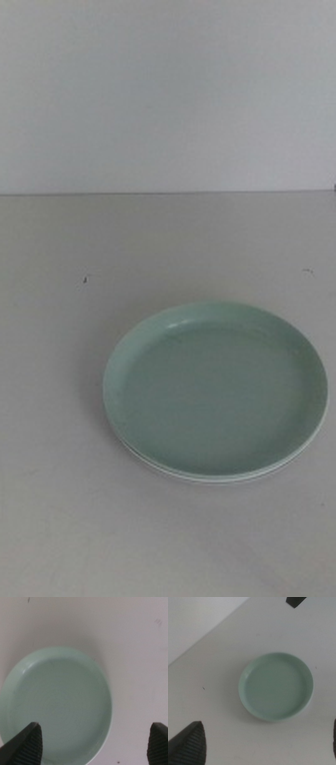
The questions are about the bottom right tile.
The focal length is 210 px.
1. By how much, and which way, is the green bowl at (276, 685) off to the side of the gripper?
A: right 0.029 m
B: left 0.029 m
A
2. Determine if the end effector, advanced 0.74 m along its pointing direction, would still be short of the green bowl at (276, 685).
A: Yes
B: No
B
